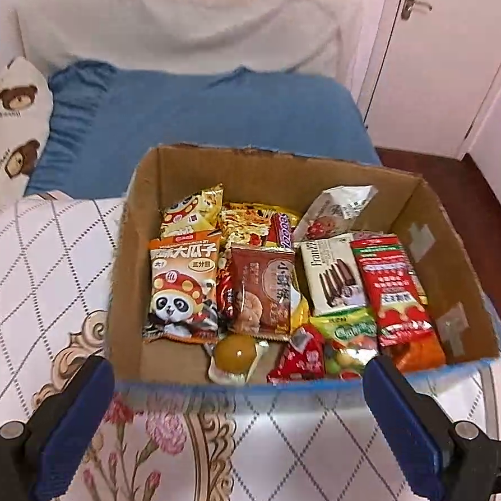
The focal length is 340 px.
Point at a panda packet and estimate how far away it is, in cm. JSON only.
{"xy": [182, 312], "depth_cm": 31.7}
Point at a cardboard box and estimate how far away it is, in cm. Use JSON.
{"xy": [407, 208], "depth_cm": 41.6}
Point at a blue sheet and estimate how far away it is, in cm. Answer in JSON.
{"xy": [111, 112], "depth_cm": 115.9}
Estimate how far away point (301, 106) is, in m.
1.25
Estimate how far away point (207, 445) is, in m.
0.29
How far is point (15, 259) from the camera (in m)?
0.37
